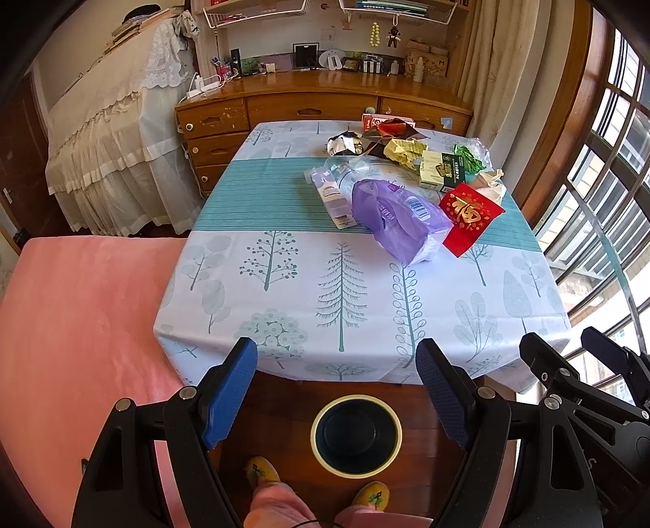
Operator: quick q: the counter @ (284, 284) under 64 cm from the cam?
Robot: yes
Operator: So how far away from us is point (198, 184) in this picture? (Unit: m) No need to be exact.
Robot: 1.15 m
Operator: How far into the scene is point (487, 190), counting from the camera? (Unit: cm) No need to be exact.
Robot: 40 cm
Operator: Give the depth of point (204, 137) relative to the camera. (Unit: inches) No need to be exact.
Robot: 34 in
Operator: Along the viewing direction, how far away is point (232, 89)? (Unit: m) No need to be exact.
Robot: 0.77 m
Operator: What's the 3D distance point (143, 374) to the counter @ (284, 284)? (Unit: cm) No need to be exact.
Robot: 38 cm
